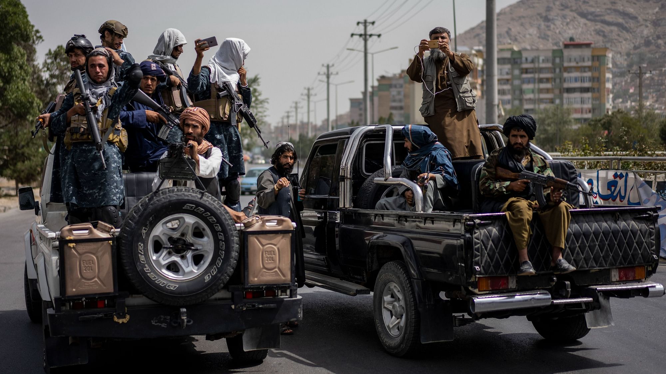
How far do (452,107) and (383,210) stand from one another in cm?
198

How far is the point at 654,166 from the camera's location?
1304 centimetres

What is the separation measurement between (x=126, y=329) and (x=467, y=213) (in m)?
3.21

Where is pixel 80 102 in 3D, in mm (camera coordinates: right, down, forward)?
(-2047, -689, 5750)

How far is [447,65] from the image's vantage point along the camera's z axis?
769 cm

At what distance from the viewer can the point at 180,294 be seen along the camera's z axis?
473 cm

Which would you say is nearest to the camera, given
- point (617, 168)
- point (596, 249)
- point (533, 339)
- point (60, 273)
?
point (60, 273)

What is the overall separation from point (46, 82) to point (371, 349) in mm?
31825

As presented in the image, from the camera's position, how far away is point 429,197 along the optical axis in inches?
245

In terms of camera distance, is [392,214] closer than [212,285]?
No

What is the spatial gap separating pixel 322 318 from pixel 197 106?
2.67 meters

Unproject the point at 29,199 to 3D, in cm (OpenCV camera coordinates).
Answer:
(-282, 12, 659)

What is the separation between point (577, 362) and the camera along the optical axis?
5762 millimetres

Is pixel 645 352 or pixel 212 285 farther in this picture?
pixel 645 352

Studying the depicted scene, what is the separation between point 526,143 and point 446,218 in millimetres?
1253

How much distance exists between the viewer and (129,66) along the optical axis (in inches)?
249

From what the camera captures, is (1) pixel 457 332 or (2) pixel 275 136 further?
(2) pixel 275 136

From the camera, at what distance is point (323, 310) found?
827cm

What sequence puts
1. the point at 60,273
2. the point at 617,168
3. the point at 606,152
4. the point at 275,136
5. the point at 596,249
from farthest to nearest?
the point at 606,152 → the point at 275,136 → the point at 617,168 → the point at 596,249 → the point at 60,273

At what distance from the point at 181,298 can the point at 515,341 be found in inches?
132

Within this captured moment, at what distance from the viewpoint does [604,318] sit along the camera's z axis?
19.1 feet

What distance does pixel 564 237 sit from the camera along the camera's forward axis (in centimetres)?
527

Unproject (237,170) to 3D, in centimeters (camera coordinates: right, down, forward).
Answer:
(-100, -18, 747)
